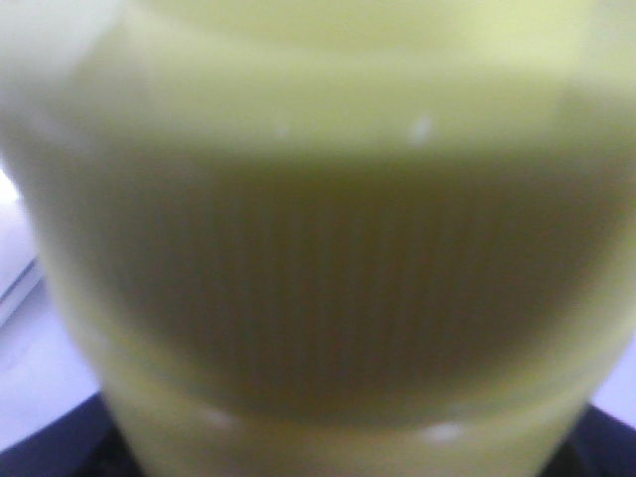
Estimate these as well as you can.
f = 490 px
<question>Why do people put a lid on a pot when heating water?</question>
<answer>A lid keeps the heat in so the water boils sooner.</answer>
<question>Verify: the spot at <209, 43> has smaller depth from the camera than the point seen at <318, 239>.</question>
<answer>No</answer>
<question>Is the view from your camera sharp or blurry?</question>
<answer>Very blurry</answer>
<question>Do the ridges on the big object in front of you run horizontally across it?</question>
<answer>No, they run vertically</answer>
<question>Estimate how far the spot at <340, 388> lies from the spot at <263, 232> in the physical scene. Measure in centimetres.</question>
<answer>Close to 6.2 centimeters.</answer>
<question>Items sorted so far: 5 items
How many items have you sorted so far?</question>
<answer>I have sorted 5 items so far.</answer>
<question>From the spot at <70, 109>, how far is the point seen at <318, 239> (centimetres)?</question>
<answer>They're about 9.3 centimeters apart.</answer>
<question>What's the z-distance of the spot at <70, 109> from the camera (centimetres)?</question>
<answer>About 15.9 centimeters.</answer>
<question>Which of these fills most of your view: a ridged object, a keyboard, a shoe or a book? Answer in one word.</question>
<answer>Ridged</answer>
